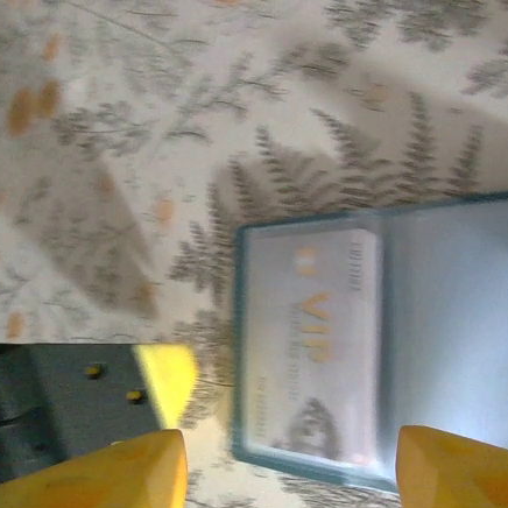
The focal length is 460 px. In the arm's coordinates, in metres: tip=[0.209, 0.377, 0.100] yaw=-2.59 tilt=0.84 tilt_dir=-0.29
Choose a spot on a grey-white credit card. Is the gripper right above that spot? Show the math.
Grey-white credit card: pixel (312, 296)
Spot straight below the gripper: (427, 407)
Offset right in the picture ≈ -0.040 m
Offset up in the picture ≈ 0.041 m
Picture right, in the arm's axes = (cos(yaw), sin(yaw)) = (cos(-2.59), sin(-2.59)) = (-0.852, -0.524)
Picture up, in the arm's axes = (-sin(yaw), cos(yaw)) = (0.524, -0.852)
Move = offset right × picture right + offset up × picture up = -0.040 × (-0.852, -0.524) + 0.041 × (0.524, -0.852) = (0.056, -0.014) m
New position = tip + move = (0.209, 0.377) + (0.056, -0.014) = (0.265, 0.363) m
Distance to move = √(0.056² + (-0.014)²) = 0.058 m
Lined up (within 0.02 m)? 0.058 ≥ 0.02, so no
